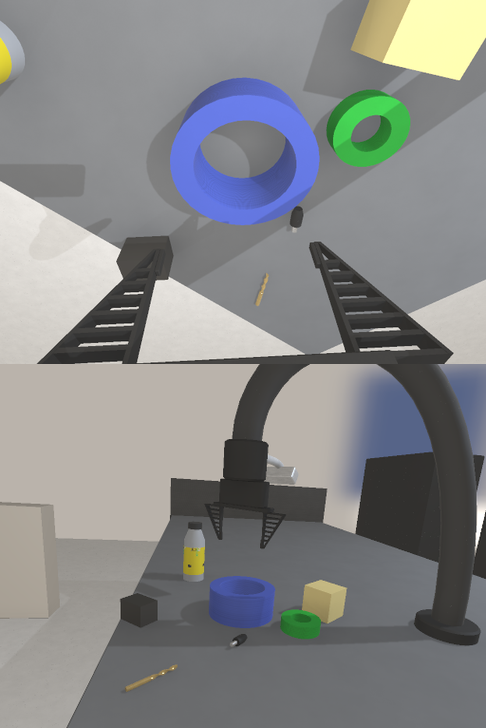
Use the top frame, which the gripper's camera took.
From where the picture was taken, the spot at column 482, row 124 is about 242 mm away.
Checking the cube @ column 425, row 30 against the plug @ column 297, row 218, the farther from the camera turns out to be the plug.
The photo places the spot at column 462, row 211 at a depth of 297 mm.
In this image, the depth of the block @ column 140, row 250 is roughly 285 mm.
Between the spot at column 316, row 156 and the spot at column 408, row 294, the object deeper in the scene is the spot at column 408, row 294.
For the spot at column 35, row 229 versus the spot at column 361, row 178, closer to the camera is the spot at column 361, row 178.
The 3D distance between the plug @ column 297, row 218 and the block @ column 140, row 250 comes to 164 mm.
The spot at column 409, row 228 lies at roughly 309 mm from the camera.
